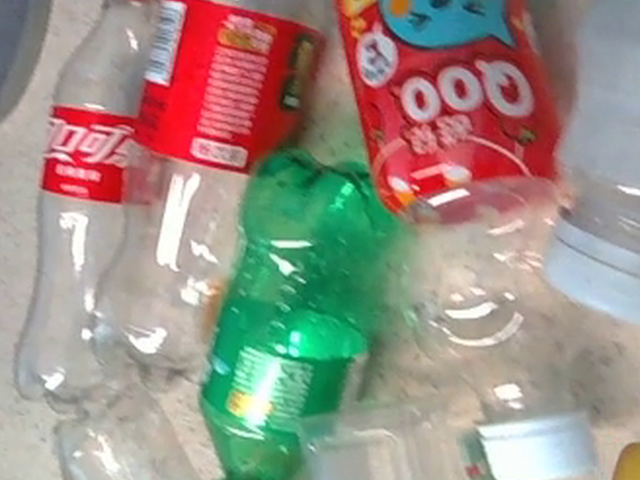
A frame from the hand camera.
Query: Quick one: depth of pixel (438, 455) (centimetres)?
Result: 24.0
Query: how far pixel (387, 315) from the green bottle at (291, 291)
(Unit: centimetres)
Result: 5.2
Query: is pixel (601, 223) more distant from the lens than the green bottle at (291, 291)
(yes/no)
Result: no
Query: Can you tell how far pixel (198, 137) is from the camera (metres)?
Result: 0.301
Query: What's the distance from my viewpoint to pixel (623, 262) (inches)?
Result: 7.9
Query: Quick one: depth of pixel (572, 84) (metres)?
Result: 0.265
